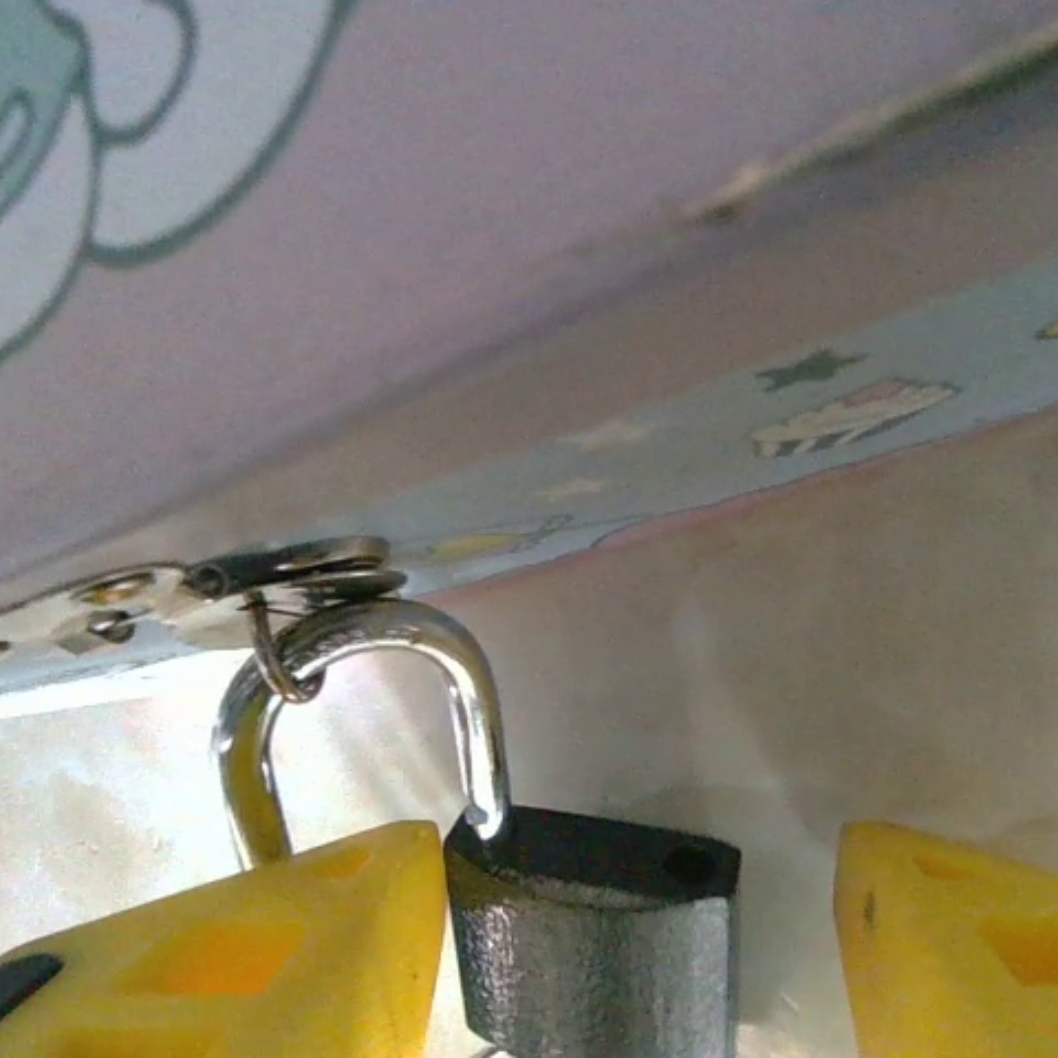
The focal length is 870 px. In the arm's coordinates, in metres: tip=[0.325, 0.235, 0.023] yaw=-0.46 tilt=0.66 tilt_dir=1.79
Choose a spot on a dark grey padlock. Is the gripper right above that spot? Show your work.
Dark grey padlock: pixel (589, 937)
Where the gripper would land: (641, 866)
Offset right in the image ~ -0.004 m
Offset up in the image ~ -0.006 m
Image right, in the arm's axes = (cos(yaw), sin(yaw)) = (cos(-0.46), sin(-0.46)) = (0.896, -0.444)
Image up, in the arm's axes = (-sin(yaw), cos(yaw)) = (0.444, 0.896)
Move = offset right * image right + offset up * image up = -0.004 * (0.896, -0.444) + (-0.006) * (0.444, 0.896) = (-0.006, -0.004) m
Goal = tip + move = (0.325, 0.235) + (-0.006, -0.004) = (0.319, 0.231) m
Distance to move = sqrt((-0.006)**2 + (-0.004)**2) = 0.007 m
Lined up (within 0.02 m)? 0.007 < 0.02, so yes
